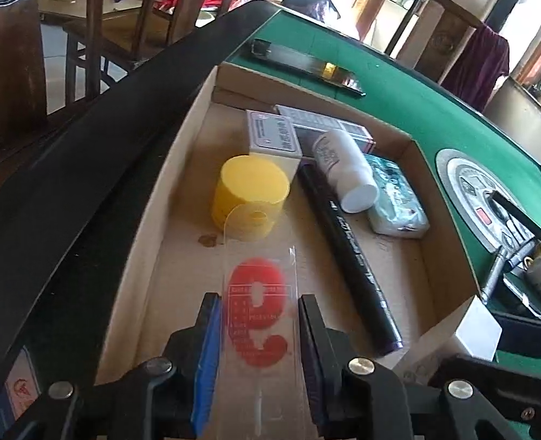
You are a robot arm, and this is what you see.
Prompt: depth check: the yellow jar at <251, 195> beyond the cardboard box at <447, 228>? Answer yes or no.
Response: No

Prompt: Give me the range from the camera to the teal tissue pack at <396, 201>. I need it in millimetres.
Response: 234 millimetres

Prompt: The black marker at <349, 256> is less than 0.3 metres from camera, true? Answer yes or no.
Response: Yes

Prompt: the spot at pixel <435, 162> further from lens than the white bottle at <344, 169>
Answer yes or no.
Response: Yes

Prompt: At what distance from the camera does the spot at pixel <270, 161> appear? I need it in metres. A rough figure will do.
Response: 0.20 metres

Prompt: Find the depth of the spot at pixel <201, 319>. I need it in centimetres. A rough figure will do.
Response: 10 centimetres

